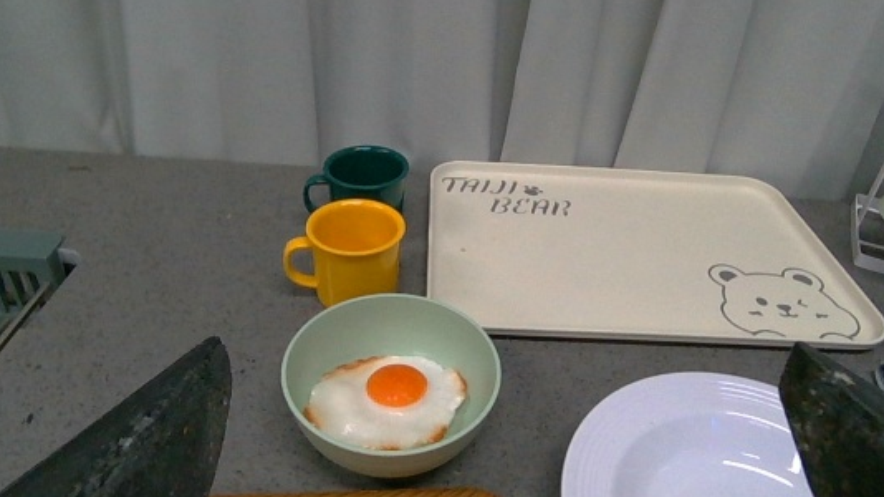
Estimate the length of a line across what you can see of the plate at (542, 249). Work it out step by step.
True size ~ 38.5 cm
Edge pixels: (429, 245), (839, 263)
Size in pixels = sqrt((839 - 429)**2 + (263 - 245)**2) = 410 px
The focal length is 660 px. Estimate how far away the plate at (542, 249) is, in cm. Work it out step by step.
Distance = focal length * true size / size in pixels = 660 * 38.5 / 410 = 62.0 cm
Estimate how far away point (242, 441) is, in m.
0.421
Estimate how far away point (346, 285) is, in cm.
50.8
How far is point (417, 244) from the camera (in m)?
0.621
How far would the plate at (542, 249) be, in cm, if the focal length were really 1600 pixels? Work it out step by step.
Distance = focal length * true size / size in pixels = 1600 * 38.5 / 410 = 150.2 cm
